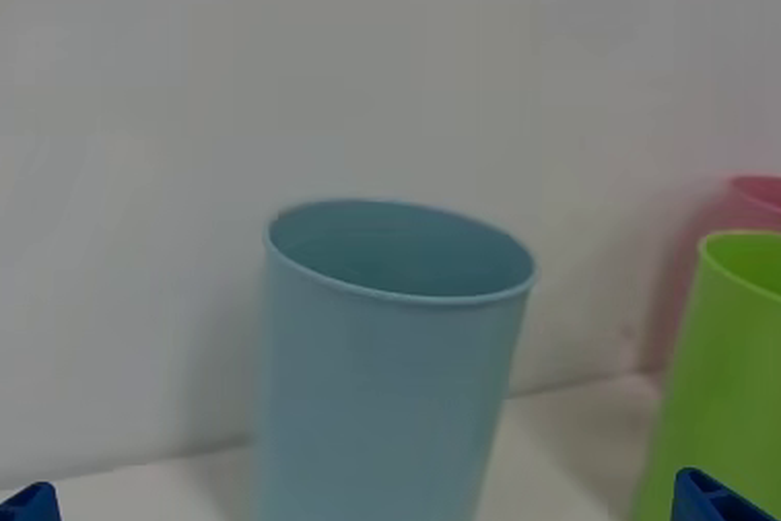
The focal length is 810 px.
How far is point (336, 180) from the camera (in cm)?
59.2
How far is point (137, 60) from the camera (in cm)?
49.6
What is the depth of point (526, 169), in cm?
67.0
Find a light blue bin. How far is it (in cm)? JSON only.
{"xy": [386, 365], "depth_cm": 42.5}
